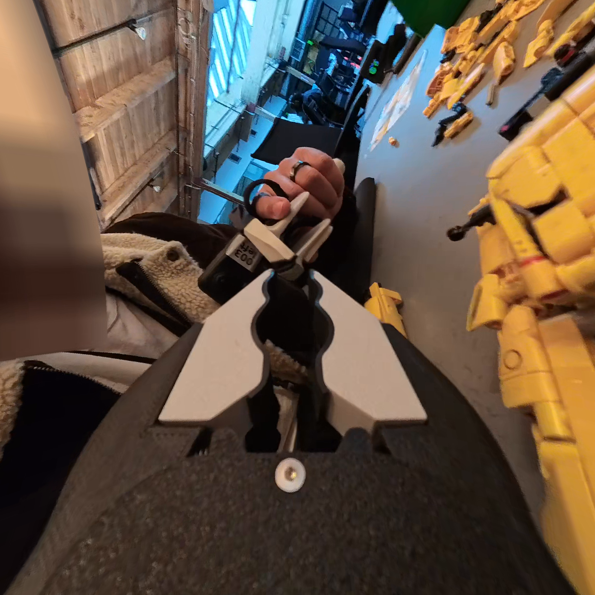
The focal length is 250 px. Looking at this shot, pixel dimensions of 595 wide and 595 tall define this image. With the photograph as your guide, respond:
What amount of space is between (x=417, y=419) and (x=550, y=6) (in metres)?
0.292

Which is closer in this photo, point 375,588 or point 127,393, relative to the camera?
point 375,588

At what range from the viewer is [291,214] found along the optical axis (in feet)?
0.632

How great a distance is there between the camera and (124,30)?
3262 mm

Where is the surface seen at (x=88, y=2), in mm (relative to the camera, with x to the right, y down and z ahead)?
(-2220, -3130, 2687)

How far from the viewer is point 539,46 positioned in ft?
0.580

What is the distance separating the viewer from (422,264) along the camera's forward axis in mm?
215

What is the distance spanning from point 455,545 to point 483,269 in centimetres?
10.1

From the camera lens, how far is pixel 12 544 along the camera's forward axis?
182mm

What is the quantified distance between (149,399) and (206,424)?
18mm

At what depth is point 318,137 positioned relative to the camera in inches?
49.20

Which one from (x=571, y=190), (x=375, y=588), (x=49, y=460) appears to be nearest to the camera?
(x=375, y=588)

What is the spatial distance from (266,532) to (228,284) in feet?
0.891

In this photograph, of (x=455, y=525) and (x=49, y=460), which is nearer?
(x=455, y=525)

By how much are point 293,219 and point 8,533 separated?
329 mm

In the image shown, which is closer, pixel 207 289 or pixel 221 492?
pixel 221 492

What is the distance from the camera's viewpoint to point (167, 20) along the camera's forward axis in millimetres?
3915

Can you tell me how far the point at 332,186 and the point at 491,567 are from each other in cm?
25.2

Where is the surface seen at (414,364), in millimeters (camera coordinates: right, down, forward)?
(36, 20, 78)

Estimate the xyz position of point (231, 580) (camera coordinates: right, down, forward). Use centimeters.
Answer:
(-1.0, 4.2, 3.8)

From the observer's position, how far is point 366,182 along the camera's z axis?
16.02 inches

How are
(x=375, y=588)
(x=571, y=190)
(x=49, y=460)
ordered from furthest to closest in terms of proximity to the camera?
(x=49, y=460)
(x=571, y=190)
(x=375, y=588)

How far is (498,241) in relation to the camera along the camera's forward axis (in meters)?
0.107
